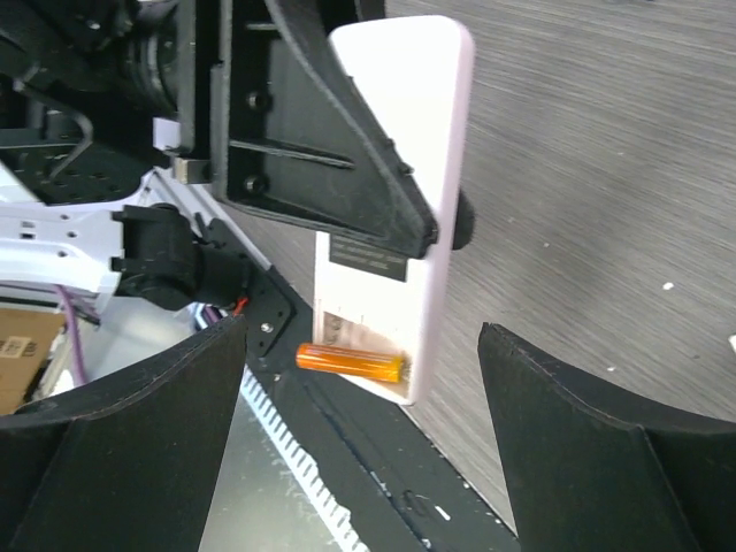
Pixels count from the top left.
In the approach direction, what's the distance between the fingertips and the dark label located at (351, 253)? Tell me briefly.
Roughly 3.1 cm ahead of the tips.
how far from the orange battery are the gripper tips right now
Tell me briefly.
2.6 cm in a straight line.
Where does the dark label located at (351, 253) sit laterally compared with the fingertips? Tell me briefly.
About 0.4 cm to the left.
